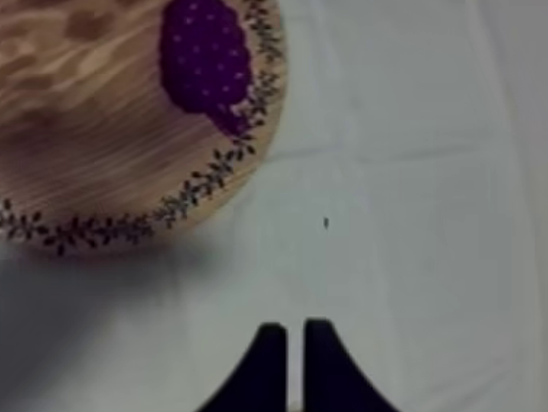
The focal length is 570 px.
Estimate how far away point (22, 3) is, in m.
0.347
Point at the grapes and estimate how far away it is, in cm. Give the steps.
Position in the image: (209, 57)
Opposite edges: (160, 56), (250, 56)
Size in the image = 250 - 160 = 90 px
Physical size ≈ 6.4 cm
Depth = focal length * physical size / size in the image = 570 * 6.4 / 90 = 40.5 cm
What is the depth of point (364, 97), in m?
0.477
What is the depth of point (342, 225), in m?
0.458
